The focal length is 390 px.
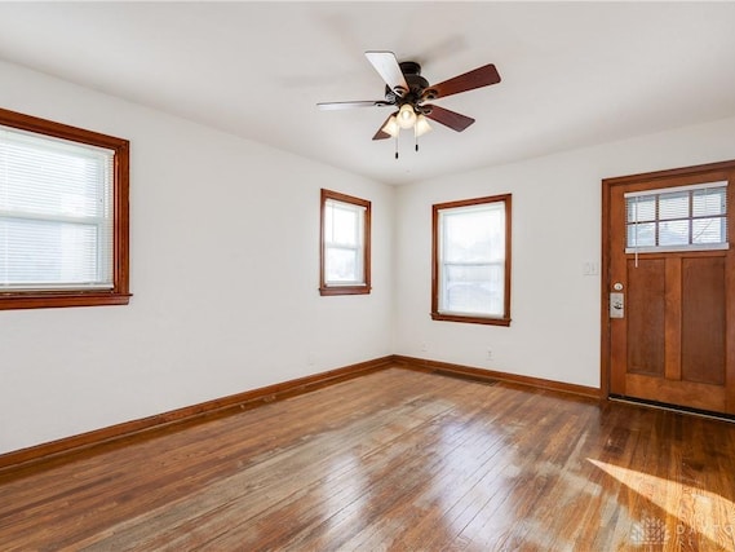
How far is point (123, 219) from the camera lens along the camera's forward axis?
9.81ft

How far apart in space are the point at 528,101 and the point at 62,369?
400 cm

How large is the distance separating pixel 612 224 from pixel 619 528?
301 centimetres

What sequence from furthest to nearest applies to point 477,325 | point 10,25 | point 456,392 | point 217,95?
point 477,325 > point 456,392 > point 217,95 > point 10,25

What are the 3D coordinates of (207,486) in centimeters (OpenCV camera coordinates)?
(-96, 126, 229)

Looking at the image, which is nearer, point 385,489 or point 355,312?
point 385,489

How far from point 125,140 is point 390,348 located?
415 centimetres

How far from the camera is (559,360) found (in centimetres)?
431

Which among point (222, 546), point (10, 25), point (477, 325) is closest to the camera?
point (222, 546)

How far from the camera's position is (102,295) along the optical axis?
2.87 metres

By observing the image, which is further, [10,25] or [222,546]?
[10,25]

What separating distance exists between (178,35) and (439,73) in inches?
64.2

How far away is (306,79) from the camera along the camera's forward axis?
2.69m

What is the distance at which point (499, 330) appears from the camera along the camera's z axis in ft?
15.7

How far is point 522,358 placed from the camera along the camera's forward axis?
4.58 metres

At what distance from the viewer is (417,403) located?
382 centimetres

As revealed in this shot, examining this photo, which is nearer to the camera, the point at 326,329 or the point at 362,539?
the point at 362,539

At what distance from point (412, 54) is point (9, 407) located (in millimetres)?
3451

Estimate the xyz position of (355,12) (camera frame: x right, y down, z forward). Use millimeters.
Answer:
(-62, -1381, 2019)

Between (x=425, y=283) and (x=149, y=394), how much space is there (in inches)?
142

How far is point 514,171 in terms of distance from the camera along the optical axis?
4.65 m

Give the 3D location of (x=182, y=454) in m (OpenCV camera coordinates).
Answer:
(-1.31, 1.26, 2.71)

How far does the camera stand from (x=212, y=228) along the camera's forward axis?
3.58 metres
